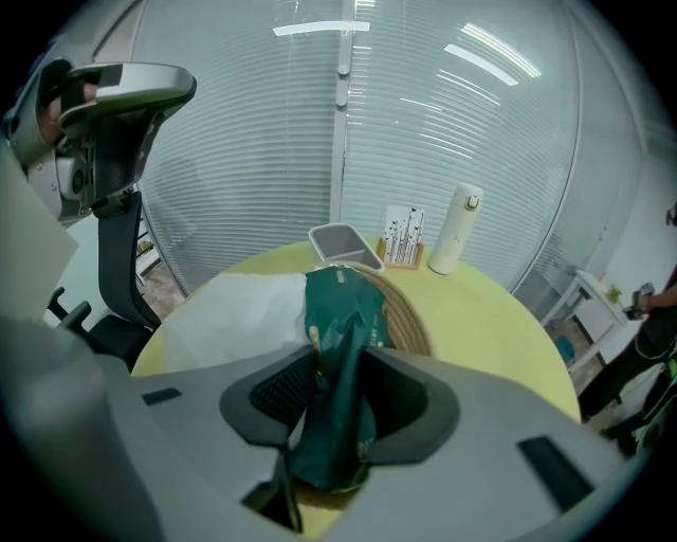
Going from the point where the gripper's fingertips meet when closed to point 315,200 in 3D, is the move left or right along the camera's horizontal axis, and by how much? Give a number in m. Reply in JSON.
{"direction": "left", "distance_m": 0.072}

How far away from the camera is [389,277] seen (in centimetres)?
32.3

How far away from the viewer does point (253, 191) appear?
0.491 m

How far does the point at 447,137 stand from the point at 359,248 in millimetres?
449

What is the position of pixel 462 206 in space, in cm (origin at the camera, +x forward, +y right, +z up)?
(24.0, 22.8, 11.7)

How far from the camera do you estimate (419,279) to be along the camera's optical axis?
0.321 meters

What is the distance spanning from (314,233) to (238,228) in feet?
1.647

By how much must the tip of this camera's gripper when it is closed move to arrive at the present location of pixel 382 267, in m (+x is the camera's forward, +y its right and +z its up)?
(0.141, 0.075, 0.058)

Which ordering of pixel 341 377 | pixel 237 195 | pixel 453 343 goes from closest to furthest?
pixel 341 377 < pixel 453 343 < pixel 237 195

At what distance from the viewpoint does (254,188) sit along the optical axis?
48.6cm

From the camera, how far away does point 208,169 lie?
43.5 cm

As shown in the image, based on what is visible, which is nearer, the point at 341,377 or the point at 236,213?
the point at 341,377

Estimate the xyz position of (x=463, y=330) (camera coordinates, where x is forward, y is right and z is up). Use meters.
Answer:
(0.231, 0.220, -0.107)

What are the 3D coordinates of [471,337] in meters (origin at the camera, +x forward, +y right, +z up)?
(0.221, 0.231, -0.117)

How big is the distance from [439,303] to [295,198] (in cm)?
51.3

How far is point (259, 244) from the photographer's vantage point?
2.042 feet

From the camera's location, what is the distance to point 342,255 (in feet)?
0.905

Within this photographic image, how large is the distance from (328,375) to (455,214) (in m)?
0.332

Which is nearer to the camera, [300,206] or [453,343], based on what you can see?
[453,343]

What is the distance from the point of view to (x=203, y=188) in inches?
18.82

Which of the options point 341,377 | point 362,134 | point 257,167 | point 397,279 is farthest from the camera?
point 257,167

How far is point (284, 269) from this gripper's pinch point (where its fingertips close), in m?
0.243

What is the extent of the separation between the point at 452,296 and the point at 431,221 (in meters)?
0.325

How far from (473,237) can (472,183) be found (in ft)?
0.690

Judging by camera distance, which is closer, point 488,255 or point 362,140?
point 362,140

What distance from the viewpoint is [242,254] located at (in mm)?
660

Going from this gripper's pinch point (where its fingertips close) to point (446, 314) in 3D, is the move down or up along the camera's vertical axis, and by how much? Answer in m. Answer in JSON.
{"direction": "down", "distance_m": 0.029}
